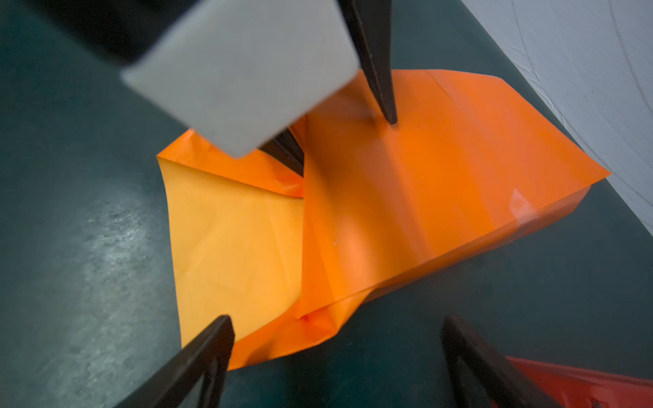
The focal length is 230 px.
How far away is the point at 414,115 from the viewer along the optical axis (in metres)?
0.156

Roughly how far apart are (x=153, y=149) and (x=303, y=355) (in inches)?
7.29

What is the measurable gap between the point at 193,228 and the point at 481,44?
0.594 meters

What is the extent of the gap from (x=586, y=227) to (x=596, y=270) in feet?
0.181

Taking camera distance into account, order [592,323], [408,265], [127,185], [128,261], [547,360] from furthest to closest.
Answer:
[592,323], [547,360], [127,185], [128,261], [408,265]

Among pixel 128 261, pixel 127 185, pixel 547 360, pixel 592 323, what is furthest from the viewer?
pixel 592 323

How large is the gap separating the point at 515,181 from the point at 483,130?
1.52 inches

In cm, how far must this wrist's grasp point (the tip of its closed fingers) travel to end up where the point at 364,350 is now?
8.2

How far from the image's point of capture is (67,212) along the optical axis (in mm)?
149

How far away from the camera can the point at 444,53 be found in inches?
15.88

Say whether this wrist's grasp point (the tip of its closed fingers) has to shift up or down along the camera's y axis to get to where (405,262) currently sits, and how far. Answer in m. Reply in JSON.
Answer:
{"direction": "up", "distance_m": 0.022}

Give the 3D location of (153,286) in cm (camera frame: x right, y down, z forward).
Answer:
(-11.1, 5.0, 14.3)

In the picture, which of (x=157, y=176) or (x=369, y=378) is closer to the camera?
(x=369, y=378)

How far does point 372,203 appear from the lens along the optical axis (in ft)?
0.415

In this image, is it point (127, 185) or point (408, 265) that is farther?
point (127, 185)

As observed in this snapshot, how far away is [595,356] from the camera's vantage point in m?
0.206

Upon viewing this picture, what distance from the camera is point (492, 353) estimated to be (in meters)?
0.072

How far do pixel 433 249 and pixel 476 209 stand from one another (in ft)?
0.124

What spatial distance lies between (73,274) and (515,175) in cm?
27.5

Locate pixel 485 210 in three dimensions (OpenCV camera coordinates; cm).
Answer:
(8.9, 0.5, 13.1)

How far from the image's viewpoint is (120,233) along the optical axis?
0.151 metres

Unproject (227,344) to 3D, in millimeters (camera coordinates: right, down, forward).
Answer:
(-43, 56, 96)

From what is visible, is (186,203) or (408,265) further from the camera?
(186,203)

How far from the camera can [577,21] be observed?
1.211 feet

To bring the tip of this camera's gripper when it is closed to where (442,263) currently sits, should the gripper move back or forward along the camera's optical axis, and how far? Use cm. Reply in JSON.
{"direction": "forward", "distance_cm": 3.4}

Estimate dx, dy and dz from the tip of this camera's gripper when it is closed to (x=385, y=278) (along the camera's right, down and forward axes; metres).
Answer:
(0.026, -0.015, 0.016)

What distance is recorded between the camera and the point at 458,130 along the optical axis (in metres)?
0.156
